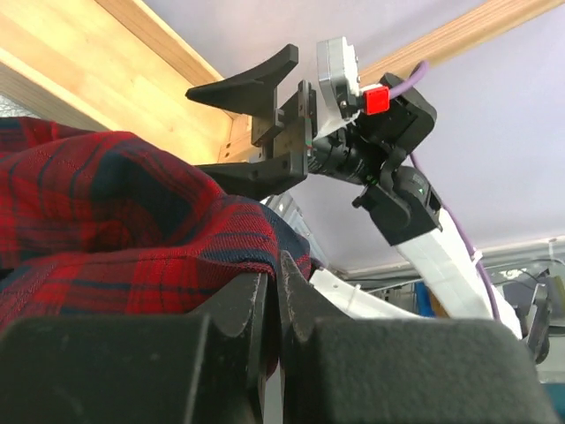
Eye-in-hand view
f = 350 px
Input: dist pixel (341, 368) to the plaid cloth at (106, 221)?
Output: 18.7cm
Input: dist pixel (143, 108) to pixel (508, 209)?
Output: 66.4cm
Input: dist pixel (461, 87) to pixel (120, 72)?
Output: 52.3cm
Input: dist pixel (218, 275) to pixel (251, 26)?
Output: 59.2cm
